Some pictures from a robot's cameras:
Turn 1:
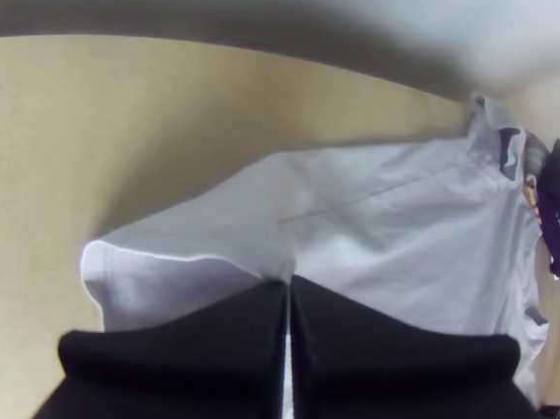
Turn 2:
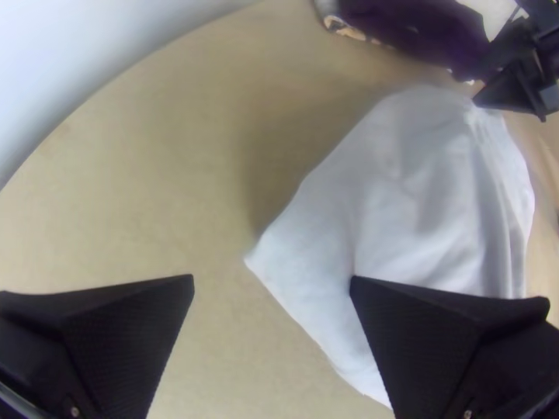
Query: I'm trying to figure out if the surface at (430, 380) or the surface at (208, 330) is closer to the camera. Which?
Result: the surface at (430, 380)
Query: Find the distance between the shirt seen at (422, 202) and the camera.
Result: 0.132 m
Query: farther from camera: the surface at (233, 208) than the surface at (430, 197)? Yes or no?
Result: yes
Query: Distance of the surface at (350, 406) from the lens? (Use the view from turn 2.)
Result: 0.139 m
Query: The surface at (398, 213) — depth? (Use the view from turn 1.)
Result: 0.292 m
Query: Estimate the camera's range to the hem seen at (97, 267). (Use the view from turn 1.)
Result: 0.157 m
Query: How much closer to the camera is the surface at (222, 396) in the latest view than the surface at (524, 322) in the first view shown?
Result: 0.295 m
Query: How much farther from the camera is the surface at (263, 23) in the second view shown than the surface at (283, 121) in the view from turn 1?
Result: 0.059 m
